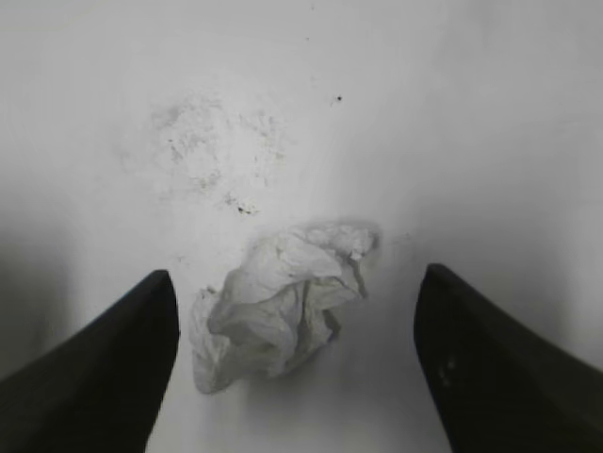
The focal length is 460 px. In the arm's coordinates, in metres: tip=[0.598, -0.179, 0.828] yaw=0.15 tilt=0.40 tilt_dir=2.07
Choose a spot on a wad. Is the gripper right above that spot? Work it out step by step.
Wad: at (278, 307)
Spot straight below the gripper: (315, 273)
Error right in the image ≈ -0.013 m
Error up in the image ≈ -0.011 m
Image right, in the arm's axes = (cos(yaw), sin(yaw)) = (cos(0.15), sin(0.15)) = (0.989, 0.149)
Image up, in the arm's axes = (-sin(yaw), cos(yaw)) = (-0.149, 0.989)
Move = error right · image right + error up · image up = -0.013 · (0.989, 0.149) + (-0.011) · (-0.149, 0.989) = (-0.011, -0.013) m
Goal = tip + move = (0.598, -0.179) + (-0.011, -0.013) = (0.587, -0.192) m
Length of the move = √((-0.011)² + (-0.013)²) = 0.017 m
Lined up (within 0.02 m)? 0.017 < 0.02, so yes
